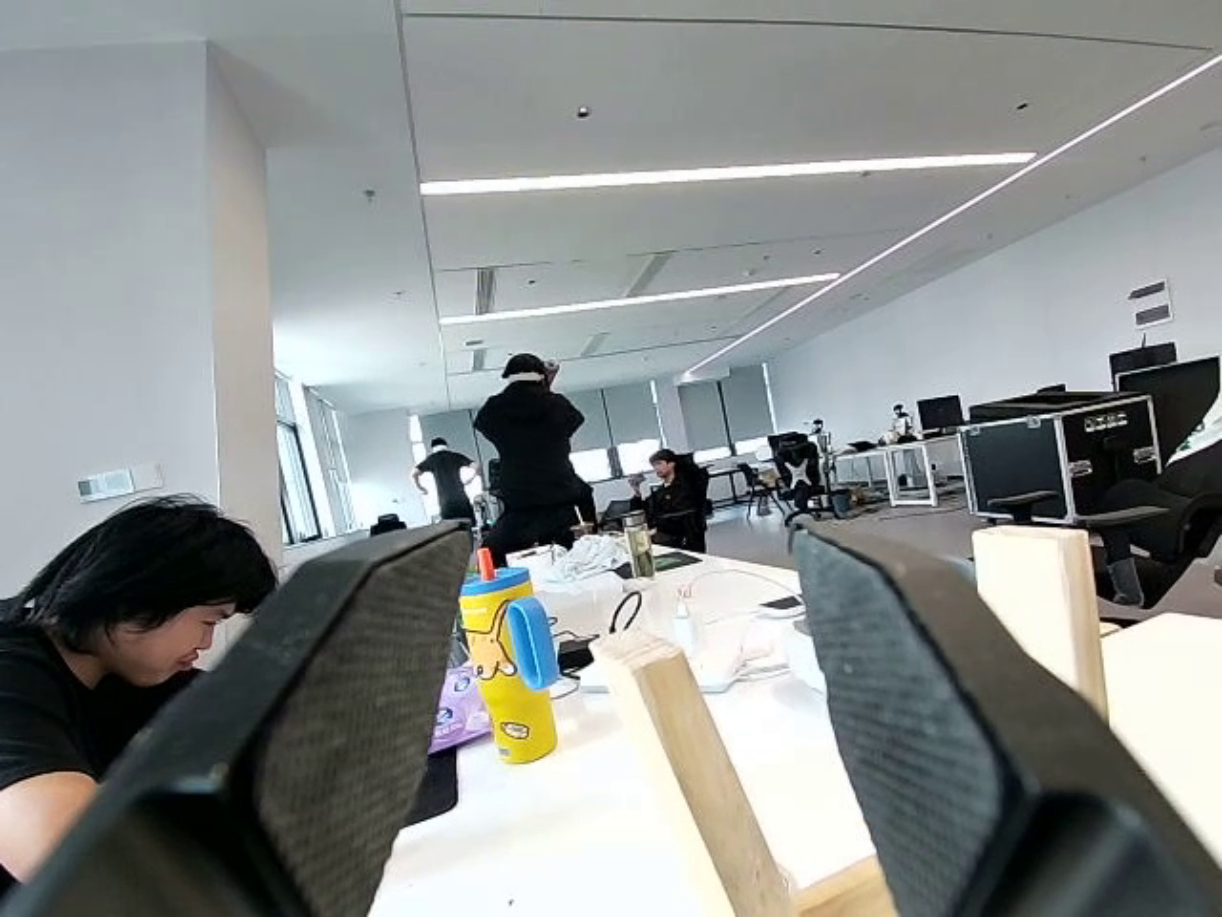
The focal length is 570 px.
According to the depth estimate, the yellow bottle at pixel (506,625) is 623mm from the camera.
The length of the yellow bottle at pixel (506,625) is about 204mm.
